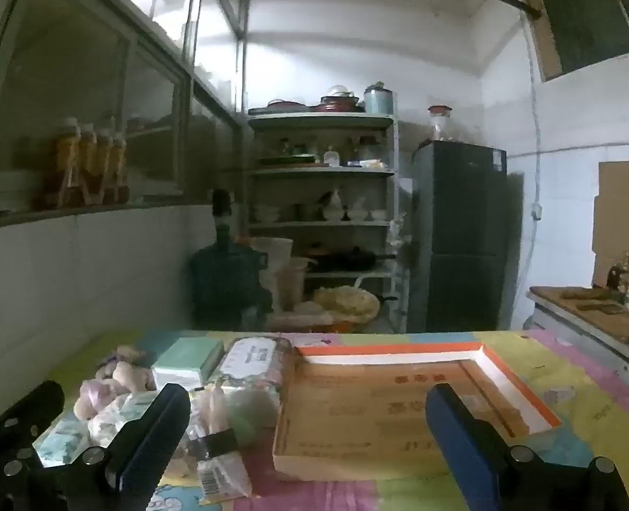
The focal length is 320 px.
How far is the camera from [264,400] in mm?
305

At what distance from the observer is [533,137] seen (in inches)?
67.77

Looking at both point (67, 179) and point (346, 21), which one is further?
point (346, 21)

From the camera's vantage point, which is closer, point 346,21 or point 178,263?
point 178,263

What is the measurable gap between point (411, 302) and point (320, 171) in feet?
3.732

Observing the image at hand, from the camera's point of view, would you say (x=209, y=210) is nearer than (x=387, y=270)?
Yes

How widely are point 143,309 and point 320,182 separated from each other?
5.734ft

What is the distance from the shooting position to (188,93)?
4.078 ft

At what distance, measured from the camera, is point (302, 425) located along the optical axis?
1.033ft

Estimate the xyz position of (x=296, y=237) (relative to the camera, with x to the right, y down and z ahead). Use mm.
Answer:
(-131, -130, 2321)

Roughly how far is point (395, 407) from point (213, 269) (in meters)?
0.911

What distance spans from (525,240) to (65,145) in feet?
7.943

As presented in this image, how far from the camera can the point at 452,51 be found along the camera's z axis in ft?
7.360

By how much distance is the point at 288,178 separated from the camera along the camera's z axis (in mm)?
2305

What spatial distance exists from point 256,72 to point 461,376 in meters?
2.595

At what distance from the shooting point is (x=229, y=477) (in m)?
0.210

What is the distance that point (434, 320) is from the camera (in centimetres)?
201.9

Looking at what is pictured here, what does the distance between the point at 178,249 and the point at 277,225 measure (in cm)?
110.2

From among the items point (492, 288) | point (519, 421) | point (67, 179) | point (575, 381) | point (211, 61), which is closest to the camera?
point (519, 421)

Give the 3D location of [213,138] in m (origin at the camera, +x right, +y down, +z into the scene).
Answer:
(-0.597, -0.713, 1.791)

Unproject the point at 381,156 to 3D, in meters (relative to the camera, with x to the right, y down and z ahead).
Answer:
(0.485, -0.735, 2.274)

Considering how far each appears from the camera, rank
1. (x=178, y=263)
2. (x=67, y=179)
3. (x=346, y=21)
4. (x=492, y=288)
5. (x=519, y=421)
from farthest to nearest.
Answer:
(x=346, y=21) → (x=492, y=288) → (x=178, y=263) → (x=67, y=179) → (x=519, y=421)

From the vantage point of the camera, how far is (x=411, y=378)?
0.411 metres
